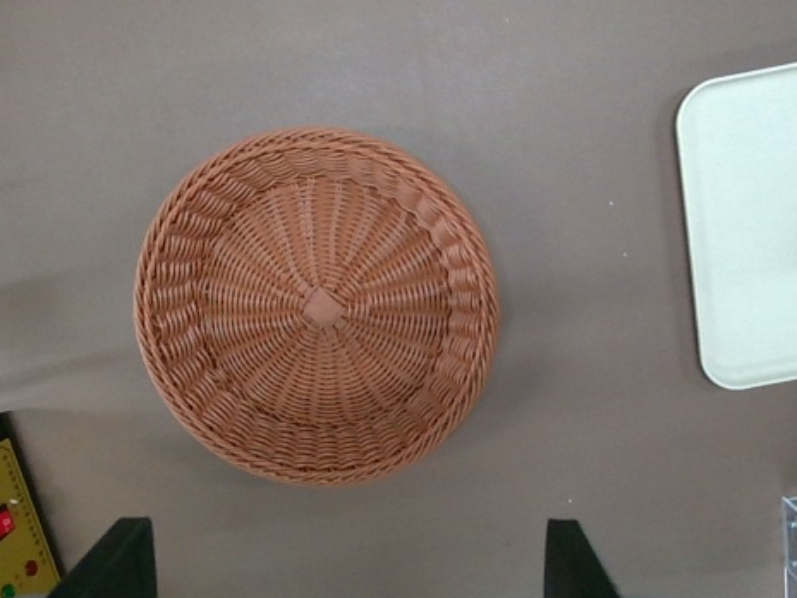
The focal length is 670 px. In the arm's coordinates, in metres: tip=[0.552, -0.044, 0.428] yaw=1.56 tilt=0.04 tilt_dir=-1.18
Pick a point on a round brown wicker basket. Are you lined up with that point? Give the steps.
Round brown wicker basket: pixel (315, 310)
Spot straight below the gripper: (405, 289)
Offset right in the image ≈ -0.079 m
Offset up in the image ≈ -0.017 m
Image right, in the arm's axes = (cos(yaw), sin(yaw)) = (cos(1.56), sin(1.56)) = (0.011, 1.000)
Image up, in the arm's axes = (-sin(yaw), cos(yaw)) = (-1.000, 0.011)
Move = offset right × image right + offset up × image up = -0.079 × (0.011, 1.000) + (-0.017) × (-1.000, 0.011) = (0.016, -0.079) m
Goal = tip + move = (0.552, -0.044) + (0.016, -0.079) = (0.568, -0.123) m
Distance to move = √(0.016² + (-0.079)²) = 0.081 m
Lined up (within 0.02 m)? 0.081 ≥ 0.02, so no
